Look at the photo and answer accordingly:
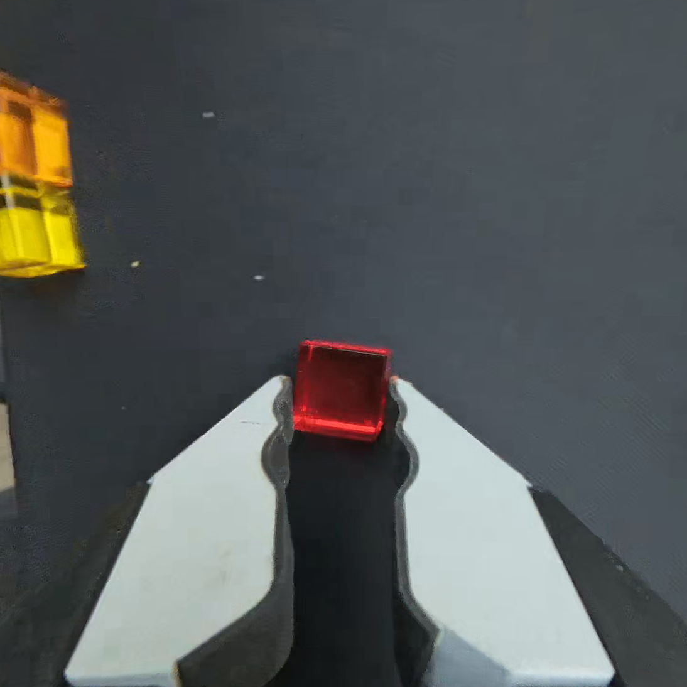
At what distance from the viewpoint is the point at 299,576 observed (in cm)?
16.4

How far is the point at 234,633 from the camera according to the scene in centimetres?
6.1

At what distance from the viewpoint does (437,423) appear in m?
0.112

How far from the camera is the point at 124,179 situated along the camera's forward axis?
0.174 metres

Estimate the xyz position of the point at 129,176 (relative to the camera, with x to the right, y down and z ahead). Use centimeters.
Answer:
(-6.9, -5.0, 17.3)

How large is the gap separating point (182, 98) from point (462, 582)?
159 mm

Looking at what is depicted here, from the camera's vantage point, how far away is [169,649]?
59 millimetres

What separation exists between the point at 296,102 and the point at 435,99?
4.0 cm

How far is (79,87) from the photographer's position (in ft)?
0.574

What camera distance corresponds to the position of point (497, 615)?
0.065 m

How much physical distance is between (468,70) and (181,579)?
0.146 m

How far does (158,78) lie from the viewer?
0.554 feet

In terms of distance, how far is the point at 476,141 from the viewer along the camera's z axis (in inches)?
5.99

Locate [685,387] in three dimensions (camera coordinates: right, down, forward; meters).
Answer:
(0.096, 0.014, 0.143)

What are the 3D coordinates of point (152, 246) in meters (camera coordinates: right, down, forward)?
(-0.063, -0.029, 0.173)

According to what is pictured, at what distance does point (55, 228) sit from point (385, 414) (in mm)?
122
